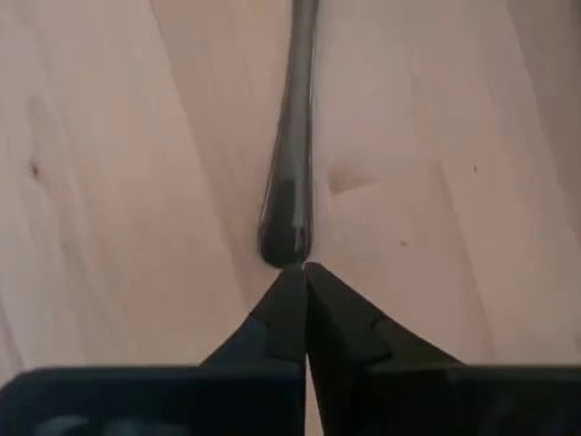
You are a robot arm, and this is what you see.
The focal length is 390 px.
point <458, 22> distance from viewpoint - 16.4 centimetres
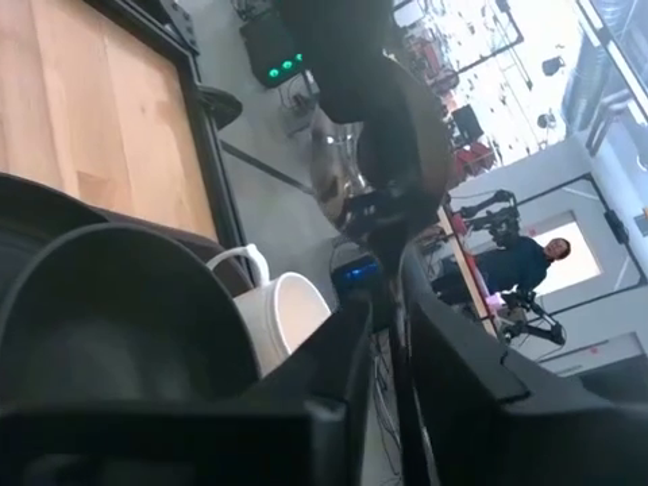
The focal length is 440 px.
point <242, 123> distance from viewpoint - 277.7 centimetres
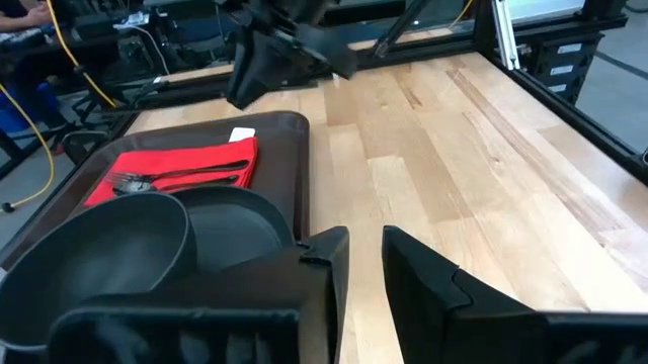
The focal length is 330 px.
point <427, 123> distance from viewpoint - 49.7 centimetres
